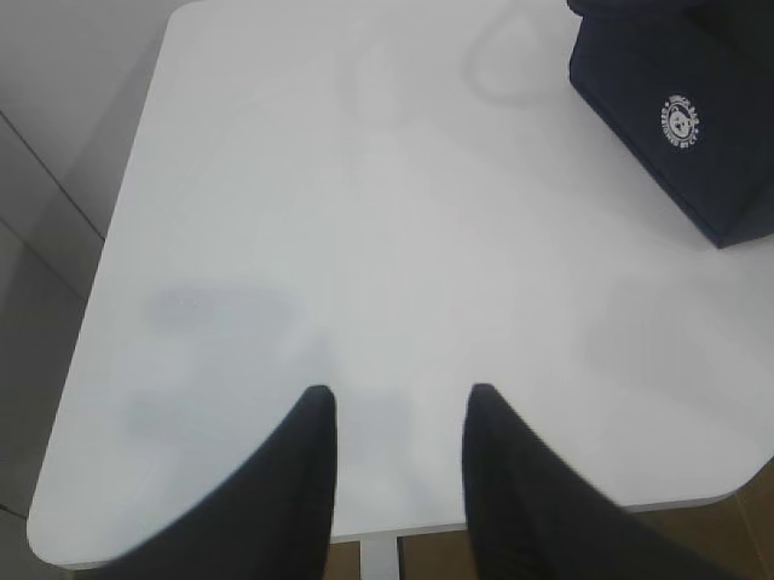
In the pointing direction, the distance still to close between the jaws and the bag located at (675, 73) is 30 cm.
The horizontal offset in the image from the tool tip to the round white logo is 19 cm to the right.
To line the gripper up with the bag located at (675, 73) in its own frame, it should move 18 cm to the right and 5 cm up.
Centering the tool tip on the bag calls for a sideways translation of 18 cm to the right.
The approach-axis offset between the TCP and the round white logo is 30 cm.
